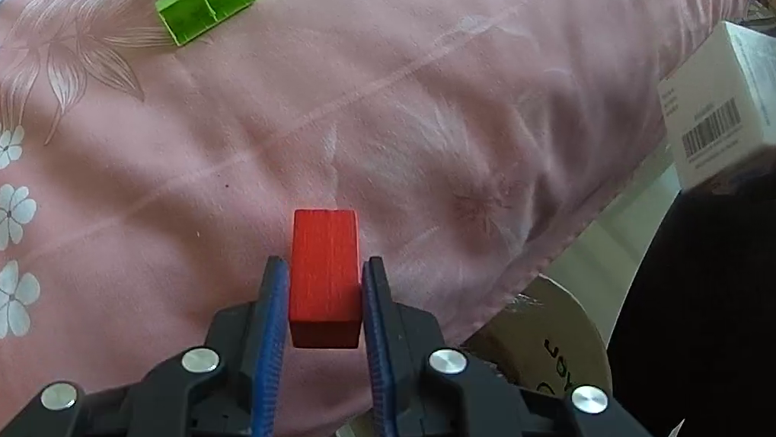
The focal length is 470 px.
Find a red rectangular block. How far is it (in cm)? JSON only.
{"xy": [325, 286], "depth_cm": 12.2}
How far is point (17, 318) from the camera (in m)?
0.149
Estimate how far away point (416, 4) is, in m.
0.203
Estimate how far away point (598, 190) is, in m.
0.280
